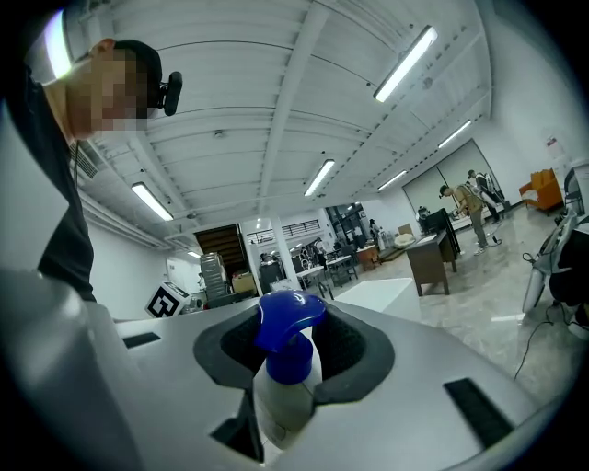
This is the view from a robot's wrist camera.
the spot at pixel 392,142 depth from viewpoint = 258.7 centimeters.
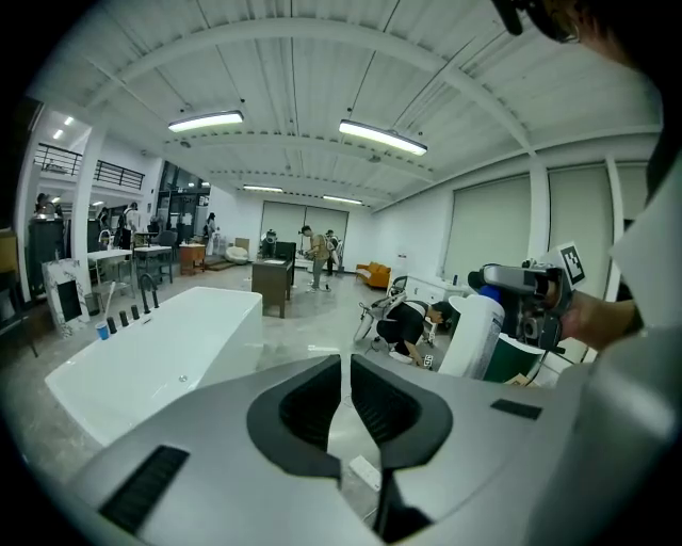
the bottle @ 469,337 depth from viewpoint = 15.5 centimeters.
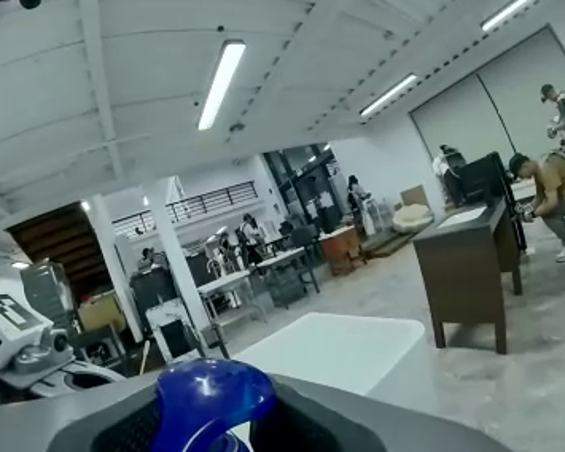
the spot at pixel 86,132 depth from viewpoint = 206.3 centimeters.
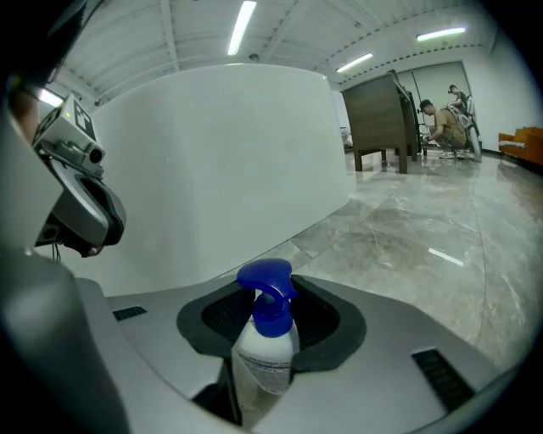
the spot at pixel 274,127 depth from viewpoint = 32.8 centimeters.
